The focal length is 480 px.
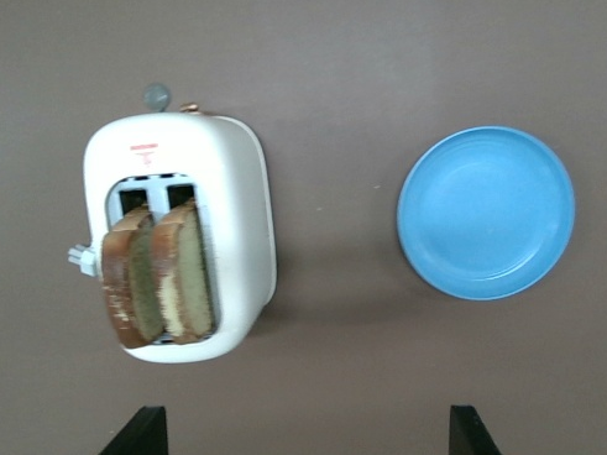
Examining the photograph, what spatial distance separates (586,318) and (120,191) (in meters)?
0.541

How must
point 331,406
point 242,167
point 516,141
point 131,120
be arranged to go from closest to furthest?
point 131,120 → point 242,167 → point 516,141 → point 331,406

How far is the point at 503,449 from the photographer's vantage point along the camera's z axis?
59.6 cm

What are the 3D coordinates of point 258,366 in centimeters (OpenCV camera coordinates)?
(-5.6, 17.6, 60.9)

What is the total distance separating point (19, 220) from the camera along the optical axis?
0.605 m

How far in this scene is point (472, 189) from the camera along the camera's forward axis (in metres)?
0.541

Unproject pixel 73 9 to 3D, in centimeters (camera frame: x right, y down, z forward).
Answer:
(-25.7, -24.5, 55.8)

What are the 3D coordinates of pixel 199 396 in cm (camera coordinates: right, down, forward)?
(-13.3, 21.7, 62.3)

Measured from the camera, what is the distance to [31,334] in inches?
24.77

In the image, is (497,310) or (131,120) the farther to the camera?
(497,310)

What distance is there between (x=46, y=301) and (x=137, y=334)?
30.3 cm

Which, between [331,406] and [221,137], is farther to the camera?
[331,406]

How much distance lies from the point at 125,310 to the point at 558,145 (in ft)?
1.584

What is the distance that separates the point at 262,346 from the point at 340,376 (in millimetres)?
105

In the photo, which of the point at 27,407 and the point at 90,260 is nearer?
the point at 90,260

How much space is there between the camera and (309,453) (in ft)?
2.041

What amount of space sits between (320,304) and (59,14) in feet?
1.465

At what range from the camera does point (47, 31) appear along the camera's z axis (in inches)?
22.25

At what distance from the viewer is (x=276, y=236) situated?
0.579m

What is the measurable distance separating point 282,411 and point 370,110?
15.38 inches

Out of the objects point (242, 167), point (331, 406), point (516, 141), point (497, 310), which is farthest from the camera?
point (331, 406)

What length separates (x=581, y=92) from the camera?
51.9 cm

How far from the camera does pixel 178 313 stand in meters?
0.367
